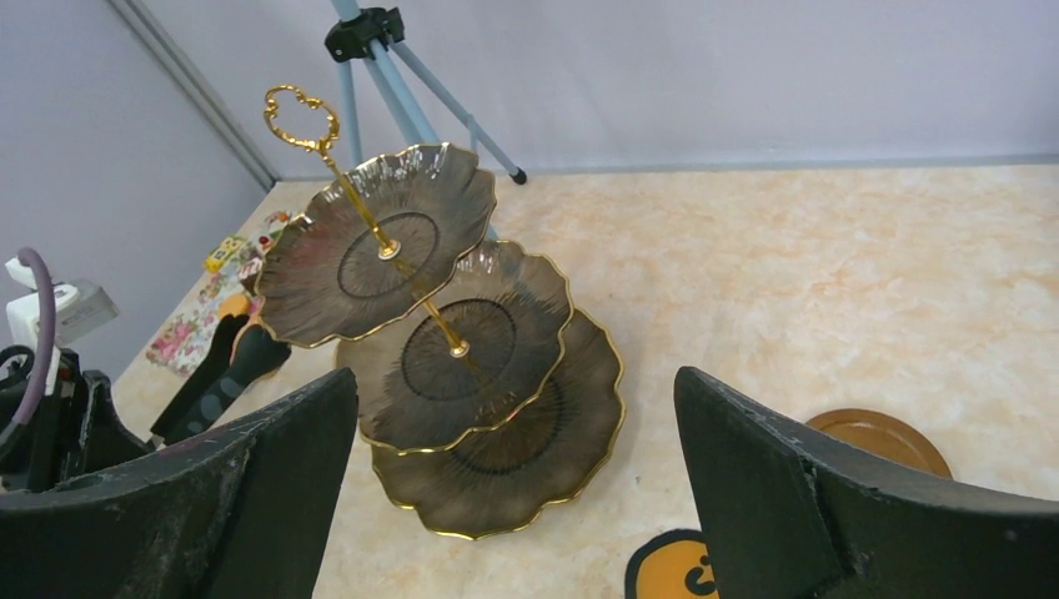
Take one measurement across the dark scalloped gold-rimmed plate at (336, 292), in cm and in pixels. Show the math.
Actual size ~ 16.6 cm
Edge pixels: (269, 328), (477, 162)
Apparent size = sqrt((477 - 269)**2 + (328 - 162)**2) = 266 px
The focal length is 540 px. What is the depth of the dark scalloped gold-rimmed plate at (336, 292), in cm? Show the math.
Depth = focal length * actual size / apparent size = 540 * 16.6 / 266 = 33.7 cm
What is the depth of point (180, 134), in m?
0.853
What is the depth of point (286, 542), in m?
0.102
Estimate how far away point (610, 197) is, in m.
0.690
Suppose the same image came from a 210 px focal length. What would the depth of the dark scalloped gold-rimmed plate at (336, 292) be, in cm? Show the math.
Depth = focal length * actual size / apparent size = 210 * 16.6 / 266 = 13.1 cm
